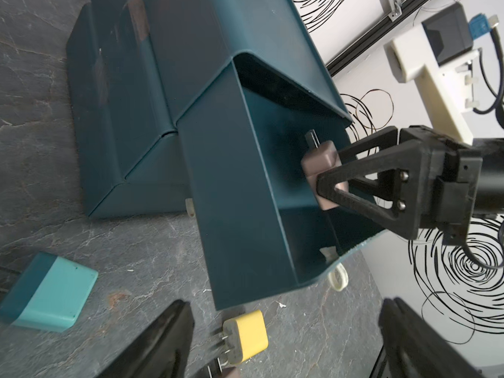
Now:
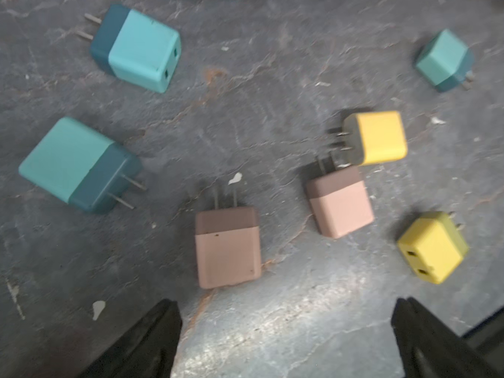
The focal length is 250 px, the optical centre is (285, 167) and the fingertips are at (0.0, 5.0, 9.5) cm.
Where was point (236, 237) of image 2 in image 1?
out of view
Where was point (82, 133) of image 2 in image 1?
out of view
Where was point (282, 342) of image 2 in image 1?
out of view
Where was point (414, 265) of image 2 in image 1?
out of view
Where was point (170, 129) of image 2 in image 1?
[61, 373]
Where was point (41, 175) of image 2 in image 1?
out of view
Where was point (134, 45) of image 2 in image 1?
[53, 295]
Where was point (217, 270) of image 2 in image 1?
out of view
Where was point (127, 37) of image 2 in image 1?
[48, 288]
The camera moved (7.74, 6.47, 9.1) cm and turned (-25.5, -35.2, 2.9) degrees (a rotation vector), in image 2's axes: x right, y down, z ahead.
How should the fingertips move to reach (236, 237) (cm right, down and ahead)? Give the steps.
In image 1: out of view, so can't triangulate
Depth ≈ 16.5 cm
Right of the camera ≈ -3.2 cm
Down from the camera ≈ 4.3 cm
From the fingertips = (right, down, depth) − fingertips = (-3.2, 4.3, 16.5) − (0.0, 5.0, 9.5) = (-3.2, -0.7, 7.0) cm
Is that point where the fingertips would close? no
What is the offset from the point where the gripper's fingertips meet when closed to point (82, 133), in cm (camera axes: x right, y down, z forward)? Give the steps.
In image 1: out of view, so can't triangulate
Depth ≈ 15.0 cm
Right of the camera = (x − centre x) × depth ÷ focal length = (82 − 285) × 15.0 ÷ 250 = -12.2 cm
Down from the camera = (y − centre y) × depth ÷ focal length = (133 − 167) × 15.0 ÷ 250 = -2.0 cm
From the fingertips = (right, down, depth) − fingertips = (-12.2, -2.0, 15.0) − (0.0, 5.0, 9.5) = (-12.2, -7.0, 5.5) cm
Is that point where the fingertips would close? no
